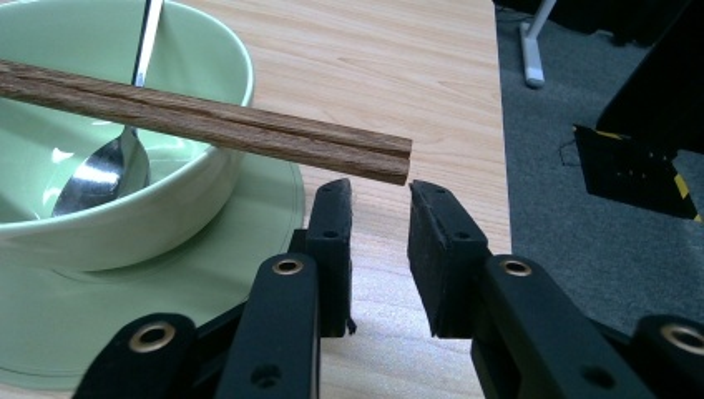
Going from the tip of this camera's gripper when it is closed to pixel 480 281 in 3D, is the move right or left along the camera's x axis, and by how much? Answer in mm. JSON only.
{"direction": "right", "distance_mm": 18}

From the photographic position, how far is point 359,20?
0.997 feet

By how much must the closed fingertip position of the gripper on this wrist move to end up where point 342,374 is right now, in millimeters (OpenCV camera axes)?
(-12, 61, 27)

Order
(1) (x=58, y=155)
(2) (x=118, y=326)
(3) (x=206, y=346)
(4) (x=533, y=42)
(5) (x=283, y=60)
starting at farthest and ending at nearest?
(4) (x=533, y=42) > (5) (x=283, y=60) > (1) (x=58, y=155) > (2) (x=118, y=326) > (3) (x=206, y=346)

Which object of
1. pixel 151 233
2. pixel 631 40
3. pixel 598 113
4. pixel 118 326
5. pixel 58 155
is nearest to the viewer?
pixel 151 233

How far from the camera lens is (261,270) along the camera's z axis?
0.229ft

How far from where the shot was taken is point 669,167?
1185 millimetres

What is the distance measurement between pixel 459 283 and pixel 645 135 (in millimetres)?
1408

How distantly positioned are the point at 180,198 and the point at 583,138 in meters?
1.418

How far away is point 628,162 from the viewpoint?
3.842 ft

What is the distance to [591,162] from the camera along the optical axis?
3.811 feet

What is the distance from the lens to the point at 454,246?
74mm

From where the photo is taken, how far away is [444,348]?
149mm

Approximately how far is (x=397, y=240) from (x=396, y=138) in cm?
9.4

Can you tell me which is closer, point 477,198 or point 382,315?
point 382,315

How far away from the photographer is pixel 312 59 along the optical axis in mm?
264

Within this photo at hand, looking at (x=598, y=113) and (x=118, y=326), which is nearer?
(x=118, y=326)

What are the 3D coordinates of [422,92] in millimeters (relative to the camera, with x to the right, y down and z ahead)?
(50, -75, 253)

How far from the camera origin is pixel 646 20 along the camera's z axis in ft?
5.269

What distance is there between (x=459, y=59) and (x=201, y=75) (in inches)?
7.90

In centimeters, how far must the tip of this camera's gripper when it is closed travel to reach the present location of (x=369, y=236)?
6.7

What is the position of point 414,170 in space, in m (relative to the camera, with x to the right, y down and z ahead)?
(0.036, -0.017, 0.208)

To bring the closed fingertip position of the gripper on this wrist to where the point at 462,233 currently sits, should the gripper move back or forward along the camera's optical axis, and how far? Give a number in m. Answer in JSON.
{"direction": "back", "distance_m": 0.036}

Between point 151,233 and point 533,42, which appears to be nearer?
point 151,233

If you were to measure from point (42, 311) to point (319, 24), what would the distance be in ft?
0.856

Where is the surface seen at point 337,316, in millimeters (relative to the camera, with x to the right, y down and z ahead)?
(-3, 26, 79)

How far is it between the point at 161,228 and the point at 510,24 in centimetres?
196.6
